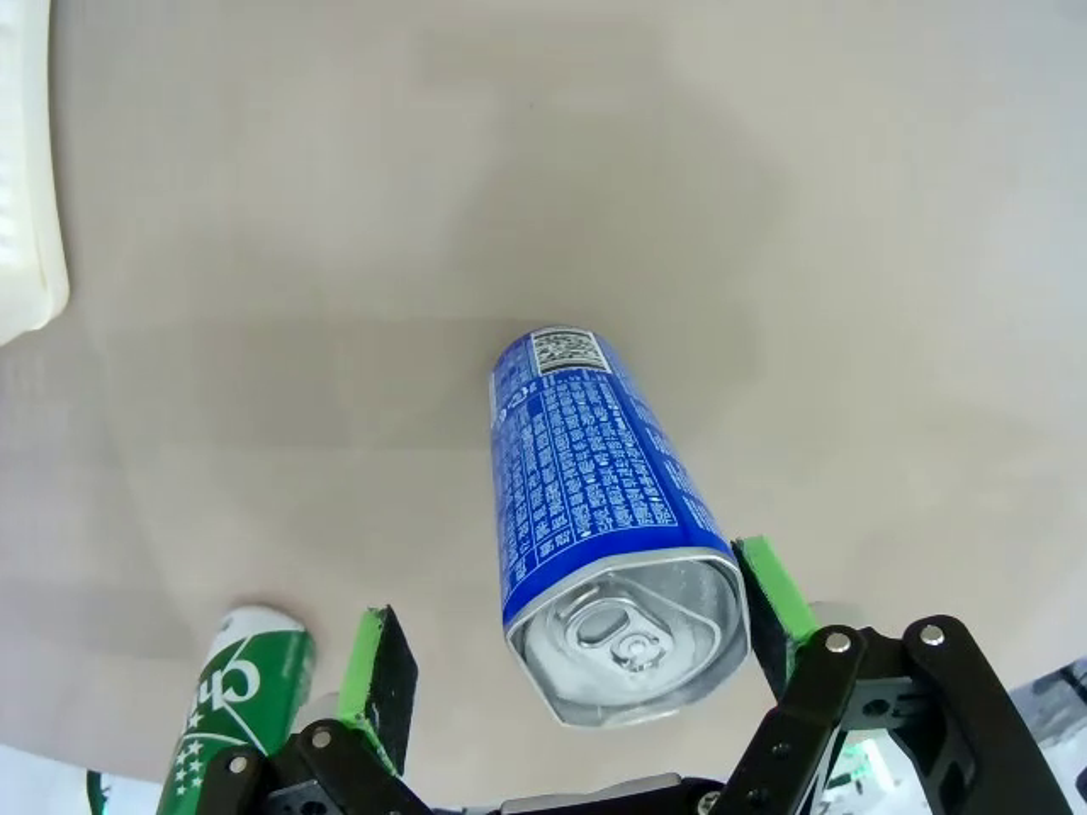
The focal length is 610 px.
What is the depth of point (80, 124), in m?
0.162
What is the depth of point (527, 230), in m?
0.202
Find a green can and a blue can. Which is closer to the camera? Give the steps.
Green can: at (247, 715), depth: about 20.7 cm
Blue can: at (595, 511), depth: about 12.6 cm
Depths: 12.6 < 20.7
Answer: blue can
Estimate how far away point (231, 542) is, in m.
0.250
